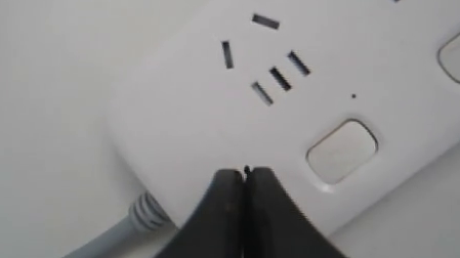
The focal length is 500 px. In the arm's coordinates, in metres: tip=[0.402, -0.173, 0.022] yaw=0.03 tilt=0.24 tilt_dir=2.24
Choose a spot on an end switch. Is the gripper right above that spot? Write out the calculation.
End switch: at (342, 152)
Spot straight below the gripper: (263, 172)
Gap right in the picture ~ 0.022 m
Gap up in the picture ~ 0.015 m
Picture right, in the arm's axes = (cos(yaw), sin(yaw)) = (cos(0.03), sin(0.03)) = (1.000, 0.030)
Picture up, in the arm's axes = (-sin(yaw), cos(yaw)) = (-0.030, 1.000)
Move = gap right * picture right + gap up * picture up = 0.022 * (1.000, 0.030) + 0.015 * (-0.030, 1.000) = (0.022, 0.016) m
Target = tip + move = (0.402, -0.173) + (0.022, 0.016) = (0.424, -0.157) m
Length of the move = sqrt(0.022**2 + 0.016**2) = 0.027 m
Lined up (within 0.02 m)? 0.027 >= 0.02, so no
